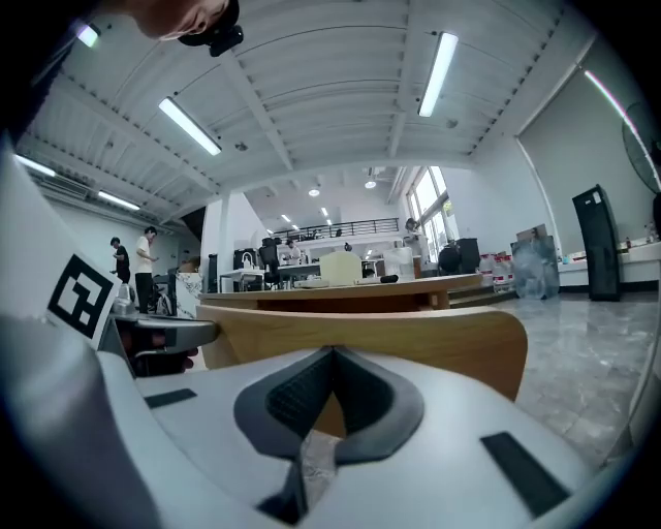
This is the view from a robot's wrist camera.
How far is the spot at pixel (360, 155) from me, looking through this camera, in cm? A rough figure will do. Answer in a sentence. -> That's 259 cm.
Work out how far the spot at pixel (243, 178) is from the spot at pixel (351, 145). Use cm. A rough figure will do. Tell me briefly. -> Around 237 cm.
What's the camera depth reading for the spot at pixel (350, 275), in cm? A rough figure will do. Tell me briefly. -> Looks like 48 cm.
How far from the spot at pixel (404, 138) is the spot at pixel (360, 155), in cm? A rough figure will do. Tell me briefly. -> Somewhere around 87 cm.
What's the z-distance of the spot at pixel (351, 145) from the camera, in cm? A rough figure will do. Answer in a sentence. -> The depth is 244 cm.
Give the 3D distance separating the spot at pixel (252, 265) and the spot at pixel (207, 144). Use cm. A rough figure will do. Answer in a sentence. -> It comes to 212 cm.
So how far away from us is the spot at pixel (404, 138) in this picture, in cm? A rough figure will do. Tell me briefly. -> Roughly 224 cm.
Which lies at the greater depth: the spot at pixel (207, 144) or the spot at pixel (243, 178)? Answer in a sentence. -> The spot at pixel (243, 178) is farther.
